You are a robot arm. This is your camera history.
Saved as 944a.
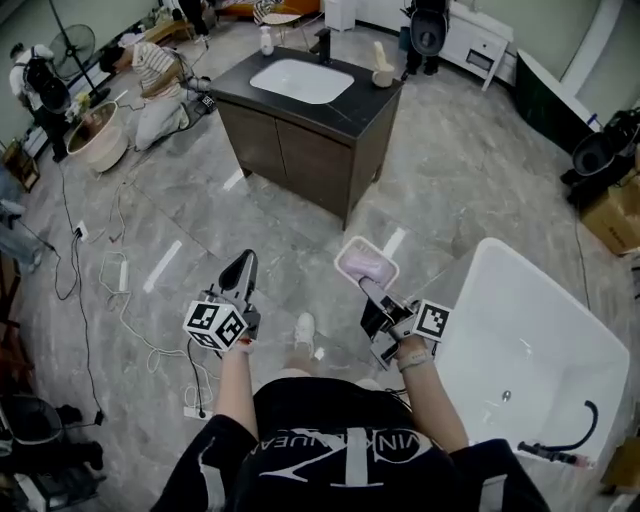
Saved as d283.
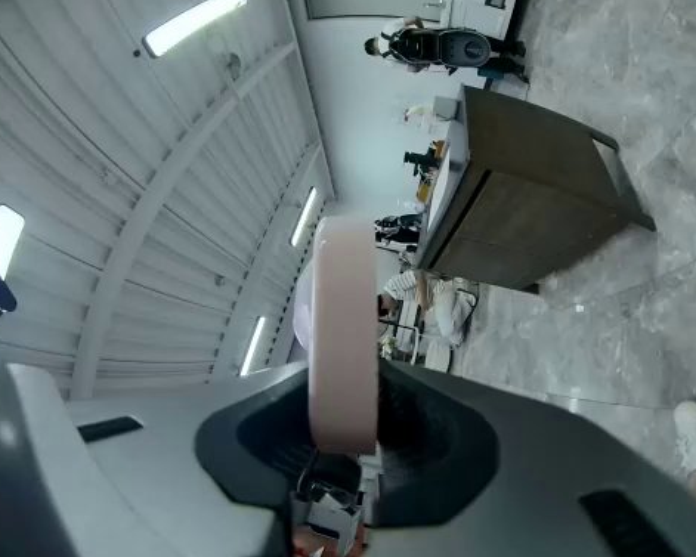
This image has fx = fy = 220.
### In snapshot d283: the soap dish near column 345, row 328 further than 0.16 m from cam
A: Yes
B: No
B: No

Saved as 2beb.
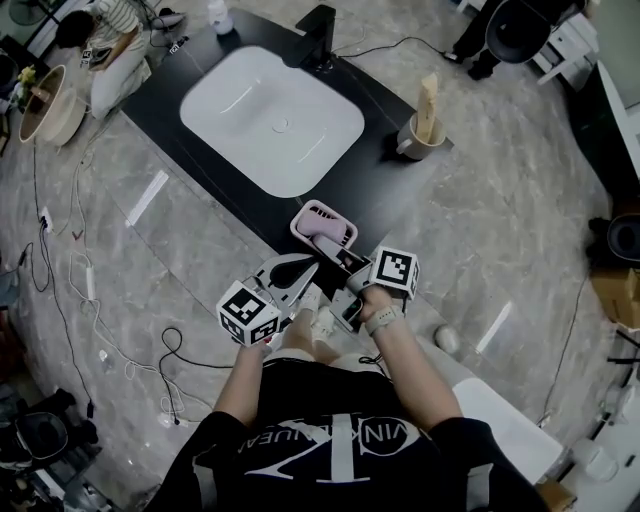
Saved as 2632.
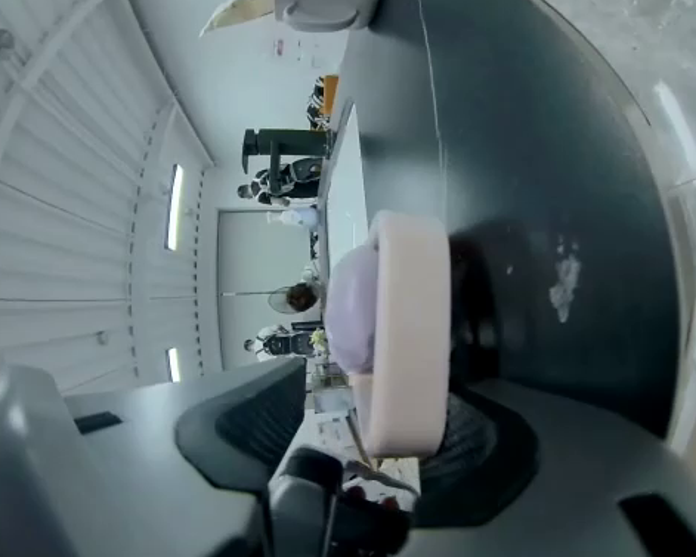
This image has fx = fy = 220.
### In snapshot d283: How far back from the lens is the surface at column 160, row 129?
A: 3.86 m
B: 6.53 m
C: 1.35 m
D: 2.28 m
C: 1.35 m

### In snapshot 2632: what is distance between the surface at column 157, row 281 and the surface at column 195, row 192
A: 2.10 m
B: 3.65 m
A: 2.10 m

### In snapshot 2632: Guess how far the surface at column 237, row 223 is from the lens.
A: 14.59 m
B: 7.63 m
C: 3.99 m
C: 3.99 m

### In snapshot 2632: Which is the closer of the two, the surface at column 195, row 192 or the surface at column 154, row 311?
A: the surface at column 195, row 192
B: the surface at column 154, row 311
B: the surface at column 154, row 311

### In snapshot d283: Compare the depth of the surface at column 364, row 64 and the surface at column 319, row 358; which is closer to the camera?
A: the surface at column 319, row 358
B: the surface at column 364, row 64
A: the surface at column 319, row 358

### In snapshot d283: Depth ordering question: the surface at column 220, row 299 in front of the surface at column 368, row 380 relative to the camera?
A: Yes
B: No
B: No

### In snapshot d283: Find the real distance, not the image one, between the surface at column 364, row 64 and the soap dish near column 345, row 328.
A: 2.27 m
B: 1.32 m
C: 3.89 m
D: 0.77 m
C: 3.89 m

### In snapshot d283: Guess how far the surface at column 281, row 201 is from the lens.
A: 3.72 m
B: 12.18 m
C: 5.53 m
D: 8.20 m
A: 3.72 m

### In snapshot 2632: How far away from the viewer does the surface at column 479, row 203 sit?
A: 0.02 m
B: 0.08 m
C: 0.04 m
B: 0.08 m

